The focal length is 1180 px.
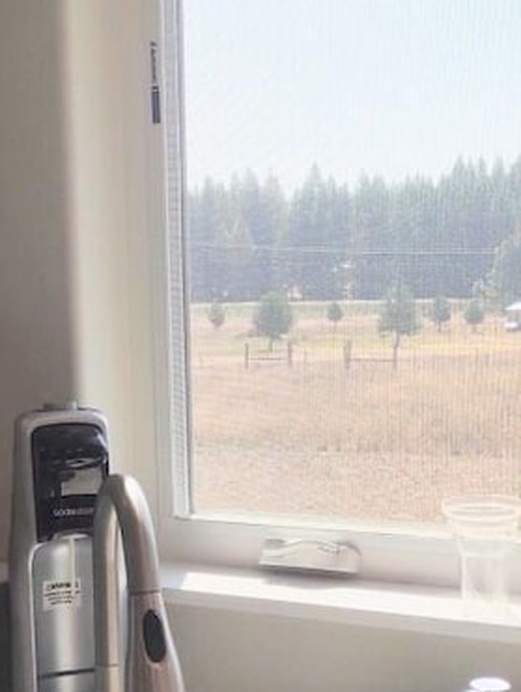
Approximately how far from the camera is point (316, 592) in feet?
4.66

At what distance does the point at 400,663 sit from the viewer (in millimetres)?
1340

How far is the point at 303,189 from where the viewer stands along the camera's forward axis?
59.4 inches

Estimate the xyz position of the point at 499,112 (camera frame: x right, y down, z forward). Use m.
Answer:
(0.27, -0.27, 1.40)

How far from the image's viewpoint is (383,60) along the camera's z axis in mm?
1463

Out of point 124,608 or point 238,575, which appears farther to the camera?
point 238,575

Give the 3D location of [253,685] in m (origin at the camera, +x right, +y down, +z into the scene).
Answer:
(-0.01, 0.42, 1.42)

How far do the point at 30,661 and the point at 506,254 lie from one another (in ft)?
2.35

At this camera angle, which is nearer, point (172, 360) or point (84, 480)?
point (84, 480)

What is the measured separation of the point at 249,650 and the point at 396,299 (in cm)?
46

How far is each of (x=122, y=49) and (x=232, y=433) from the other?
0.53m

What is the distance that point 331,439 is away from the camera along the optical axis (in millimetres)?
1500

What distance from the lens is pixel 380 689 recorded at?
1352 mm

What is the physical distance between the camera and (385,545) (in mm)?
1464

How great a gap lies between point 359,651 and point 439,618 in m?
0.11

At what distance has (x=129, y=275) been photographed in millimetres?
1605

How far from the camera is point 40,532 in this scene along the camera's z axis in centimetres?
130

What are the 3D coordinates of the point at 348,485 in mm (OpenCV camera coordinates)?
(111, 178, 1494)

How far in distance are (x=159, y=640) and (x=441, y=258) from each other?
24.2 inches

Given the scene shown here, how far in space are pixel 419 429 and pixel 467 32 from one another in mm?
467
